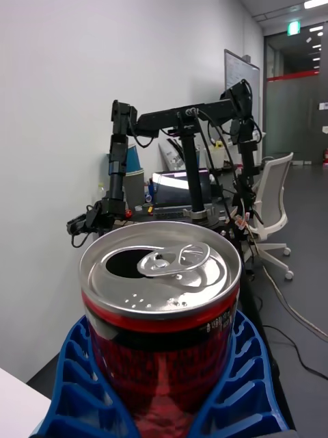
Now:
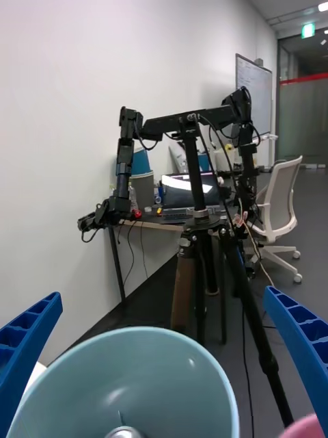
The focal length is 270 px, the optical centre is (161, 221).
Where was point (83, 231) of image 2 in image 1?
[73, 235]
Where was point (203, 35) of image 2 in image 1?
[192, 29]
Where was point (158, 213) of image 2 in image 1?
[149, 212]
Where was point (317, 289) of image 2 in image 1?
[308, 285]
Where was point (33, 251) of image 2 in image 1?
[19, 254]
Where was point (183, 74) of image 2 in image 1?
[172, 69]
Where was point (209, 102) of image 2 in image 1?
[200, 98]
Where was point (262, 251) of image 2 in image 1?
[253, 249]
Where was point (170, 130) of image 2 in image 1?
[166, 126]
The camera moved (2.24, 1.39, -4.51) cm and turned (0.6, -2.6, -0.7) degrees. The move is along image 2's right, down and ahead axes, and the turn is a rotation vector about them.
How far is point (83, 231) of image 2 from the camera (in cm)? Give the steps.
Same point in image 1: (73, 235)
Lens distortion: small
With the camera's turn undone = (73, 235) rotated by (-0.6, 2.6, 0.7) degrees = (86, 237)
Parallax in y = 237 − 231 = 6 px, too small to triangulate
Depth by eye ≈ 77.7 cm
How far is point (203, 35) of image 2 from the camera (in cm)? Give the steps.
Same point in image 1: (192, 29)
Lens distortion: small
With the camera's turn undone = (192, 29) rotated by (-0.6, 2.6, 0.7) degrees = (207, 32)
Parallax in x = 207 − 203 = 4 px, too small to triangulate
Depth by eye ≈ 265.4 cm
